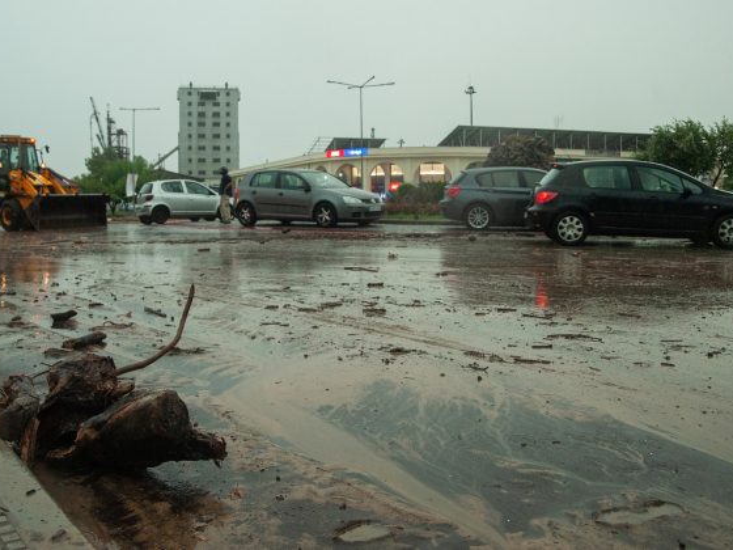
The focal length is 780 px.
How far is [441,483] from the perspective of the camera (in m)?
3.11

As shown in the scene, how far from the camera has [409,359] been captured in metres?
5.09

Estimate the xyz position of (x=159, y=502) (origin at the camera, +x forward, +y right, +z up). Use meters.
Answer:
(2.92, -0.79, -0.86)

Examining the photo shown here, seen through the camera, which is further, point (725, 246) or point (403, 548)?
point (725, 246)

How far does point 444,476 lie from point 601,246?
1260 centimetres

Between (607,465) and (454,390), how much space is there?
1.22 metres

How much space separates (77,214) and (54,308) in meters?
18.8

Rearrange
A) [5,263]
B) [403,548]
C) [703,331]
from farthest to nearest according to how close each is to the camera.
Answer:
[5,263] → [703,331] → [403,548]

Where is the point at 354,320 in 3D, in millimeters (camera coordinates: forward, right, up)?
(6535, -106, -381)

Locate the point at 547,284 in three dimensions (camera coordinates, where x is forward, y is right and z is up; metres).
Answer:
(8.91, 2.06, -0.11)

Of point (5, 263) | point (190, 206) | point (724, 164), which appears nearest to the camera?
point (5, 263)

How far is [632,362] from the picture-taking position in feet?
16.4

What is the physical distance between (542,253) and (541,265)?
217 cm

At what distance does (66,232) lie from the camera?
22.4 metres

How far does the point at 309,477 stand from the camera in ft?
10.4

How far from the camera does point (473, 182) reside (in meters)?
20.3

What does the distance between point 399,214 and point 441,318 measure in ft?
86.7

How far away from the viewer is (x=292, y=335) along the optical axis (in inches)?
232

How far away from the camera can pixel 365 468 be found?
327 cm

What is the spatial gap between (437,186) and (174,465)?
140 feet

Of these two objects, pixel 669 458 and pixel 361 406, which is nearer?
pixel 669 458

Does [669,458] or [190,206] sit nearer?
[669,458]

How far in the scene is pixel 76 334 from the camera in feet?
19.5
